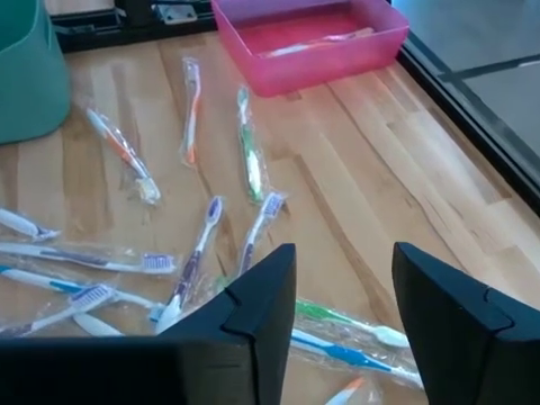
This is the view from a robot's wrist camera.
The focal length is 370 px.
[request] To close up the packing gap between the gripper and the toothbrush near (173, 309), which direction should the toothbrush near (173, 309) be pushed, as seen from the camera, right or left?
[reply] right
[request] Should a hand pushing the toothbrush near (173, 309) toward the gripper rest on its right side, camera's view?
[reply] no
